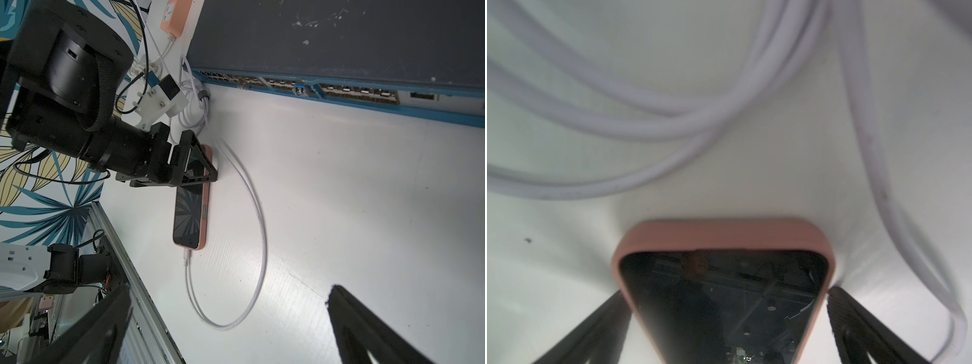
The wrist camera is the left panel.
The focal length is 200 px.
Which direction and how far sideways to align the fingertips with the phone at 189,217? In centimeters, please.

Probably 6.2 cm to the left.

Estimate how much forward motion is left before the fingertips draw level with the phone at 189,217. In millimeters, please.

About 195 mm.

